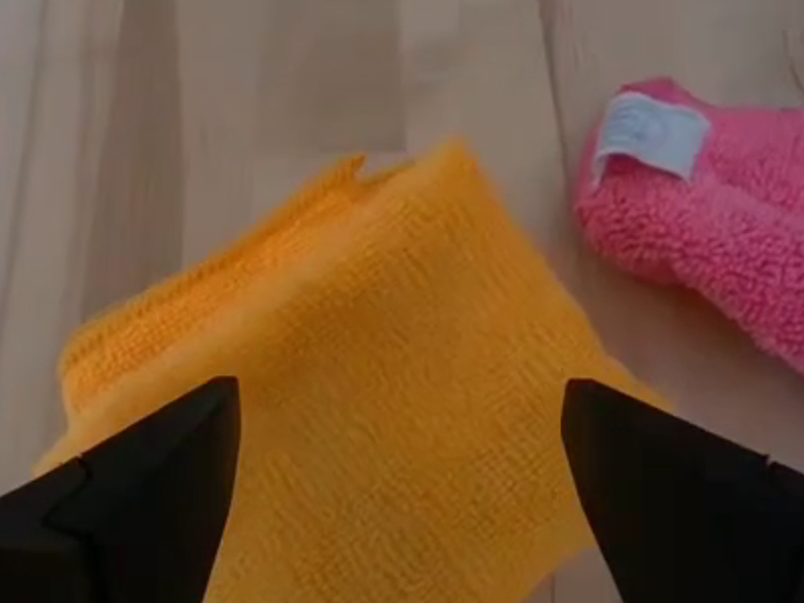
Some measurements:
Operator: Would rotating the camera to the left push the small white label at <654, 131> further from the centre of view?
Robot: yes
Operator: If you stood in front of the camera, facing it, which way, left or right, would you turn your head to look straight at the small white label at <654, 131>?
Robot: left
